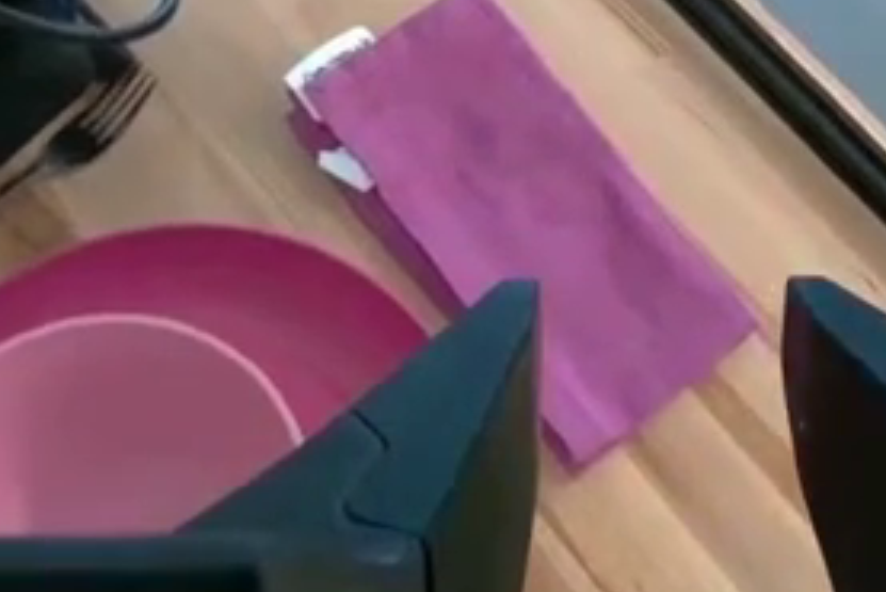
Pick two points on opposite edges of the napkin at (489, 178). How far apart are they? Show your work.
Real span ≈ 22.7 cm
Edges: (377, 44), (671, 398)
Span in the image = √((671 - 377)² + (398 - 44)²) = 460 px
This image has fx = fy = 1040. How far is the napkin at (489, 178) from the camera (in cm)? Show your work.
Distance from the camera = focal length × real span / span in the image = 1040 × 22.7 / 460 = 51.3 cm
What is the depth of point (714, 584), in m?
0.450
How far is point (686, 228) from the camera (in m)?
0.527
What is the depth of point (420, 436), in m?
0.071
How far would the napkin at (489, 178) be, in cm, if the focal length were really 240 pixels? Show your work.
Distance from the camera = focal length × real span / span in the image = 240 × 22.7 / 460 = 11.8 cm
